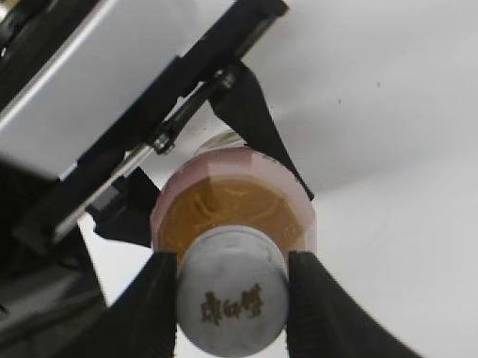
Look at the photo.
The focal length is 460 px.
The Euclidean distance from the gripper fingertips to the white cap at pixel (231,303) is 14mm.
